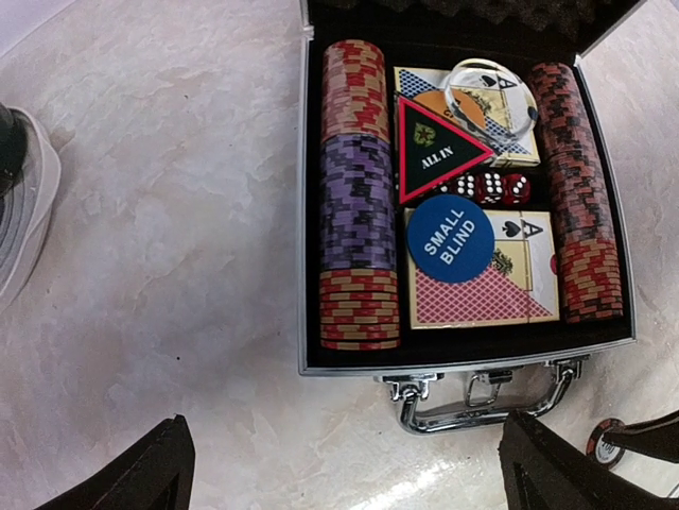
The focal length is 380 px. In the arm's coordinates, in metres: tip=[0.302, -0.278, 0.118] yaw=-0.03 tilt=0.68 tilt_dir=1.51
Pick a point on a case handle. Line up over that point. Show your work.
Case handle: pixel (408, 390)
Spot straight below the gripper: (338, 390)
Offset right in the image ≈ 0.034 m
Offset up in the image ≈ 0.002 m
Image right, in the arm's axes = (cos(yaw), sin(yaw)) = (cos(-0.03), sin(-0.03)) = (1.000, -0.030)
Image up, in the arm's axes = (-sin(yaw), cos(yaw)) = (0.030, 1.000)
Move = offset right × image right + offset up × image up = 0.034 × (1.000, -0.030) + 0.002 × (0.030, 1.000) = (0.034, 0.001) m
New position = tip + move = (0.302, -0.278) + (0.034, 0.001) = (0.336, -0.277) m
Distance to move = √(0.034² + 0.001²) = 0.034 m
Already lined up (within 0.02 m)? 0.034 ≥ 0.02, so no
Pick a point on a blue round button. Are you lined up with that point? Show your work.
Blue round button: pixel (451, 238)
Spot straight below the gripper: (338, 390)
Offset right in the image ≈ 0.060 m
Offset up in the image ≈ 0.079 m
Image right, in the arm's axes = (cos(yaw), sin(yaw)) = (cos(-0.03), sin(-0.03)) = (1.000, -0.030)
Image up, in the arm's axes = (-sin(yaw), cos(yaw)) = (0.030, 1.000)
Move = offset right × image right + offset up × image up = 0.060 × (1.000, -0.030) + 0.079 × (0.030, 1.000) = (0.062, 0.077) m
New position = tip + move = (0.302, -0.278) + (0.062, 0.077) = (0.364, -0.201) m
Distance to move = √(0.062² + 0.077²) = 0.099 m
Lined up (within 0.02 m)? 0.099 ≥ 0.02, so no
